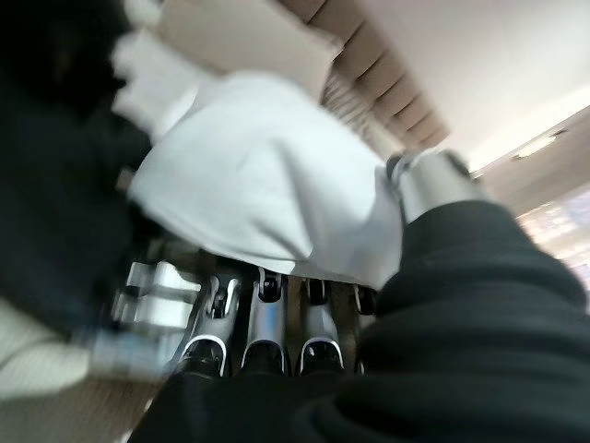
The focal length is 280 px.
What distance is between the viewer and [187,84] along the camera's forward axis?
2.243 feet

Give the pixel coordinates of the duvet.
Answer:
(268, 185)

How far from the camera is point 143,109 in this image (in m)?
0.566
